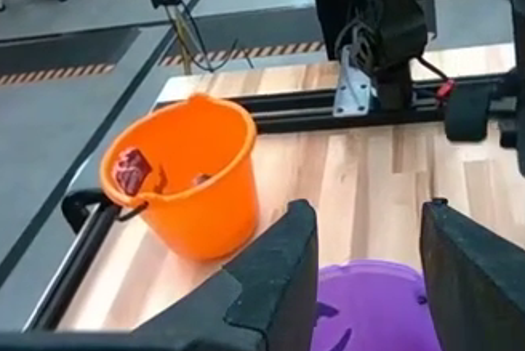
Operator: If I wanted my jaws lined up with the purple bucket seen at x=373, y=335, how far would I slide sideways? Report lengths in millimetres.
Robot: 31 millimetres right
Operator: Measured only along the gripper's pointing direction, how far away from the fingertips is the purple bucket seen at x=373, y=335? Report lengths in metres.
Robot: 0.249 metres
